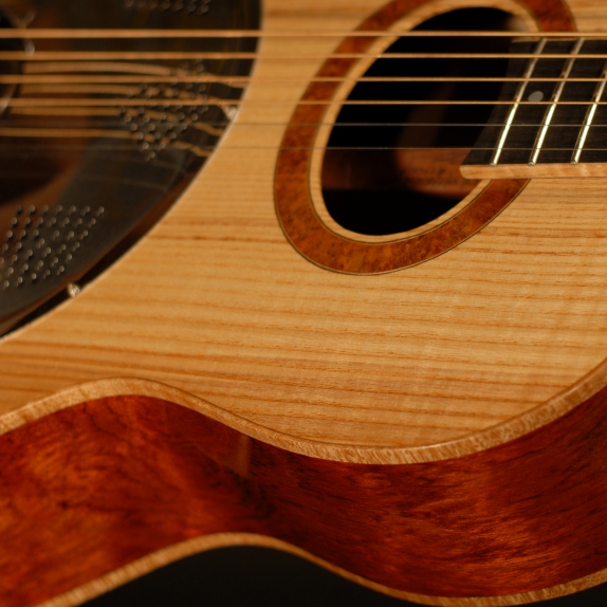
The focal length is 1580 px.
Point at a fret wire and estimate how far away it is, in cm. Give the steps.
Position in the image: (517, 100)
Edge pixels: (493, 165), (543, 38)
Apparent size = sqrt((543 - 493)^2 + (165 - 38)^2) = 136 px
Real size ≈ 3.6 cm
Distance = focal length * real size / apparent size = 1580 * 3.6 / 136 = 41.8 cm
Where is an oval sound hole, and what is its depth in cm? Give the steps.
Position in the image: (416, 127)
Edge pixels: (348, 228), (490, 8)
Apparent size = sqrt((490 - 348)^2 + (228 - 8)^2) = 262 px
Real size ≈ 7.5 cm
Distance = focal length * real size / apparent size = 1580 * 7.5 / 262 = 45.2 cm
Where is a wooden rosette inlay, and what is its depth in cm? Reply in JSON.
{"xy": [326, 92], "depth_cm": 44.3}
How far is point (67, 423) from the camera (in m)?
0.417
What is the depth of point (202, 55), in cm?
46.8
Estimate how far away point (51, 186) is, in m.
0.455
